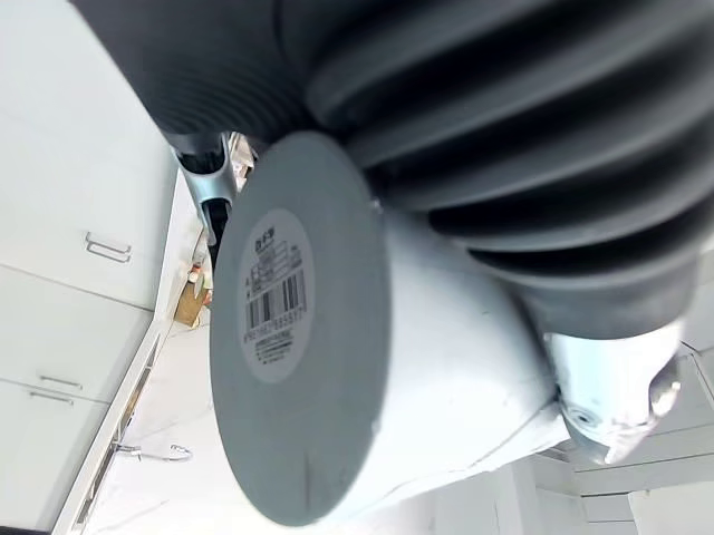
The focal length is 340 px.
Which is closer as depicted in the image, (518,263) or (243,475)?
(518,263)

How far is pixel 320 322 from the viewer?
0.227 feet

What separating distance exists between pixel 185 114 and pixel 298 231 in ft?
0.12

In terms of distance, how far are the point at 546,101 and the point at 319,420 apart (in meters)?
0.07

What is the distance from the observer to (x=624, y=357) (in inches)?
2.69

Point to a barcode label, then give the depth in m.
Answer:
(273, 303), 0.081 m

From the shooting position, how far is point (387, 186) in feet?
0.20

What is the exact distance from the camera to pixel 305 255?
0.07 metres

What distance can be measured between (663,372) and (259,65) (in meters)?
0.10

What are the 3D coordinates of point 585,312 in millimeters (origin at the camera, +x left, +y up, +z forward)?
(-41, -7, 64)

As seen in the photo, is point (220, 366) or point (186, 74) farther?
point (220, 366)

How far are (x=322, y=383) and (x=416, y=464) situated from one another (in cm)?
2.4

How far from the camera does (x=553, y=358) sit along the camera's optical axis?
7.7 cm

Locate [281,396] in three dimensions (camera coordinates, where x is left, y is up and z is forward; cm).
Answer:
(2.0, -2.7, 7.8)

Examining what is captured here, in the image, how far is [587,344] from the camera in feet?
0.23

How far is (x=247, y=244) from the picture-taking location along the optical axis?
9.2cm

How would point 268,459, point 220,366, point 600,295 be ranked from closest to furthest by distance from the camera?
point 600,295 → point 268,459 → point 220,366

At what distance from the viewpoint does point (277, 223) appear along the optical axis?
0.264 feet
